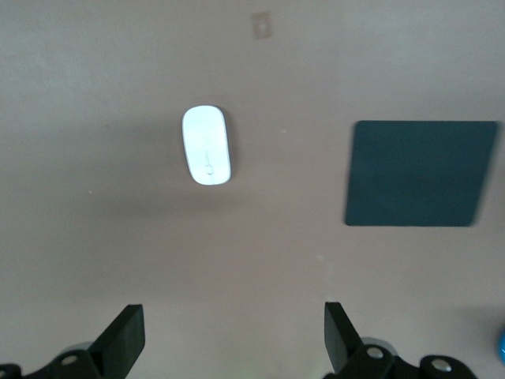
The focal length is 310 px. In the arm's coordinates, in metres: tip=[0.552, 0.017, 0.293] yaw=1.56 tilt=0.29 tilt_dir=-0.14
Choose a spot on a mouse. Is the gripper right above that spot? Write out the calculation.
Mouse: pixel (203, 125)
Going straight down, the gripper lands at: (255, 159)
Error right in the image ≈ -0.069 m
Error up in the image ≈ 0.051 m
Image right, in the arm's axes = (cos(yaw), sin(yaw)) = (cos(1.56), sin(1.56)) = (0.011, 1.000)
Image up, in the arm's axes = (-sin(yaw), cos(yaw)) = (-1.000, 0.011)
Move = error right × image right + error up × image up = -0.069 × (0.011, 1.000) + 0.051 × (-1.000, 0.011) = (-0.052, -0.068) m
Goal = tip + move = (0.552, 0.017) + (-0.052, -0.068) = (0.500, -0.051) m
Distance to move = √((-0.052)² + (-0.068)²) = 0.086 m
Lined up (within 0.02 m)? 0.086 ≥ 0.02, so no
